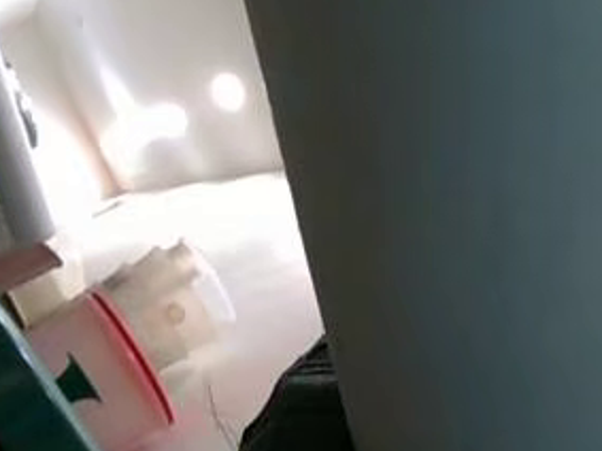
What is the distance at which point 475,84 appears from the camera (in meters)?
0.052

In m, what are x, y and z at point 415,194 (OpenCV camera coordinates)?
(0.007, -0.002, 0.055)

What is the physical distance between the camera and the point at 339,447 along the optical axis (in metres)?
0.072

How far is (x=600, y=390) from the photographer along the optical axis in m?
0.057

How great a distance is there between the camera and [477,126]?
0.053m

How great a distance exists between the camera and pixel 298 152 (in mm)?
61

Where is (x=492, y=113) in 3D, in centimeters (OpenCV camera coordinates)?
(1.2, -0.7, 5.3)

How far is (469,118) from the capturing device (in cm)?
5.3

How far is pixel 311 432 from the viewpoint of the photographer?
0.242 ft

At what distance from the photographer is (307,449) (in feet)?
0.237

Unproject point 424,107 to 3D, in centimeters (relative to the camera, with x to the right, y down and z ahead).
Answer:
(0.8, -0.7, 5.4)

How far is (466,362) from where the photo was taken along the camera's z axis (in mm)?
58
